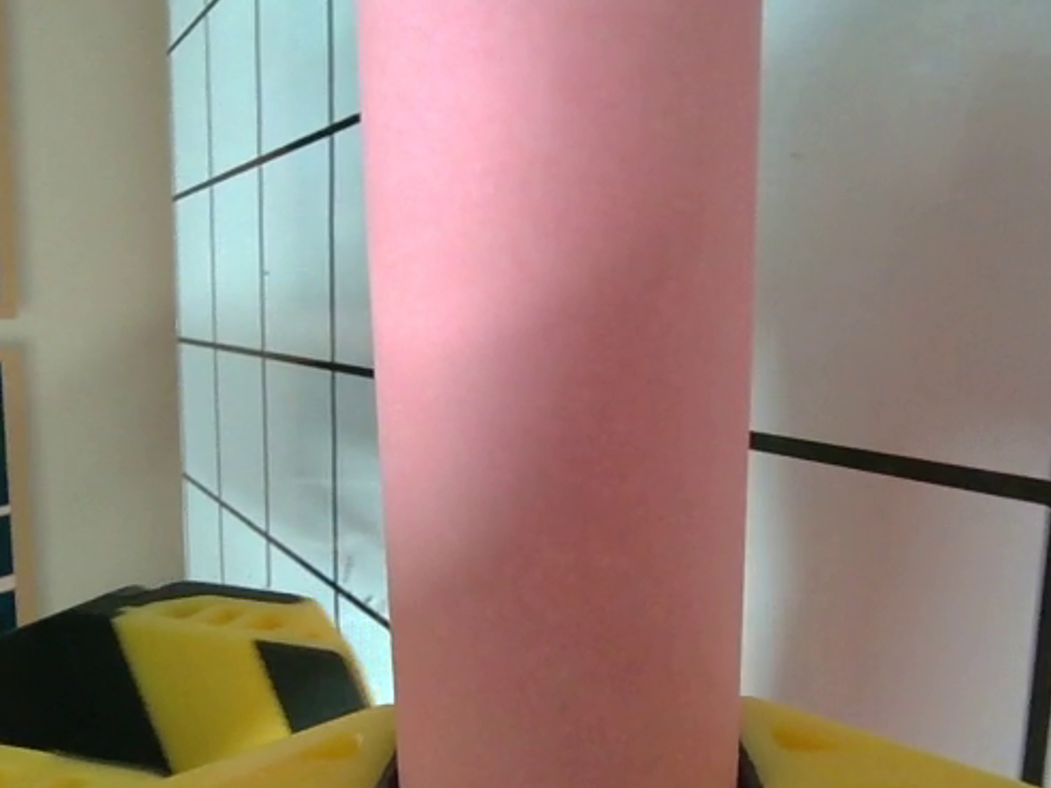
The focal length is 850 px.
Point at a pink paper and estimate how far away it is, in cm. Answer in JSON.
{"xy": [559, 58], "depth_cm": 5.0}
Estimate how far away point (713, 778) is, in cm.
6.5
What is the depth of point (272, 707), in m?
0.17
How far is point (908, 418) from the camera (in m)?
0.15
